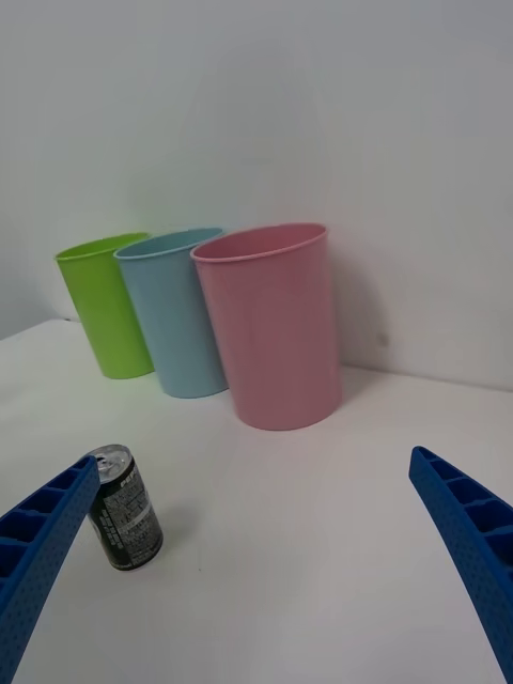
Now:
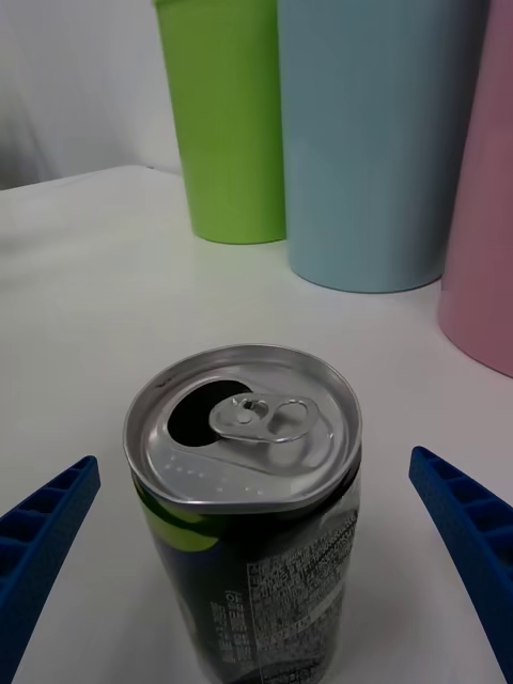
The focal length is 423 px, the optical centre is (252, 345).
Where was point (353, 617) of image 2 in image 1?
[170, 537]
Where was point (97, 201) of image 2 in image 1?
[29, 359]
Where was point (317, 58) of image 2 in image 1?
[140, 295]
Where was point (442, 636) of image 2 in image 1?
[200, 533]
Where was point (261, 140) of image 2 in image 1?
[128, 320]
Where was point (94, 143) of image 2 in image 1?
[16, 305]
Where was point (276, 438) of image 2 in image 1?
[108, 468]
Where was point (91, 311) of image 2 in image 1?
[42, 442]
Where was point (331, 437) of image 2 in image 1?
[123, 465]
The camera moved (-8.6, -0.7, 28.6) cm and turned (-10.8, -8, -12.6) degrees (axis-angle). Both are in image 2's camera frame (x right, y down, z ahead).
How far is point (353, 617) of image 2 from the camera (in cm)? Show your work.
Match in image 1: (170, 537)
Lens distortion: small
With the camera's turn undone = (170, 537) rotated by (10.8, 8, 12.6) degrees = (205, 431)
Parallax in y = 431 − 617 = -186 px
Pixels from centre = 431 − 345 = 86 px
Depth = (focal length × move down − pixels from centre × move ahead) ÷ parallax = (423 × (-0.7) − 86 × 28.6) ÷ (-186) = (-296.1 − 2459.6) ÷ (-186) = -2755.7 ÷ (-186) = 14.8 cm
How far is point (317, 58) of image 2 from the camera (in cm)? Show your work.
Match in image 1: (140, 295)
Lens distortion: too large to triangulate
Depth by eye ≈ 27.3 cm
